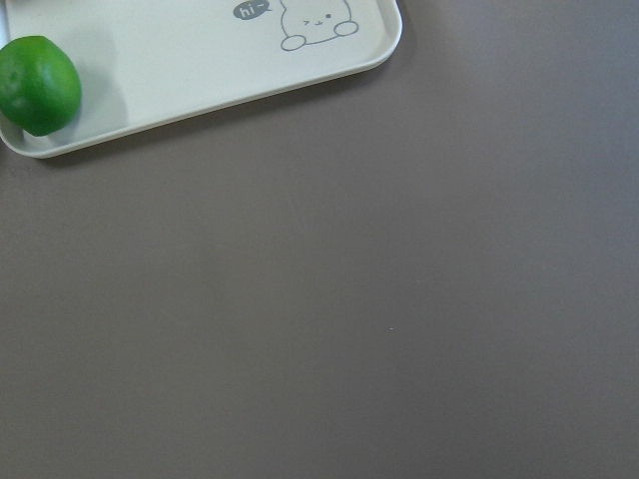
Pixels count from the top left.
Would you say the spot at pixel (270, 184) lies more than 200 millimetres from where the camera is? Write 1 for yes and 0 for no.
1
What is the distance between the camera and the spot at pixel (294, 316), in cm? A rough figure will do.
roughly 31 centimetres
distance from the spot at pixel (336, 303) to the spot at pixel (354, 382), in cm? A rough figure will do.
roughly 5 centimetres
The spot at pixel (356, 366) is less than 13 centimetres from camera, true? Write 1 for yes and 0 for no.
0
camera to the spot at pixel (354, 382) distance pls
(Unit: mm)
roughly 301 millimetres
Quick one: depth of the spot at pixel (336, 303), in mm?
roughly 312 millimetres
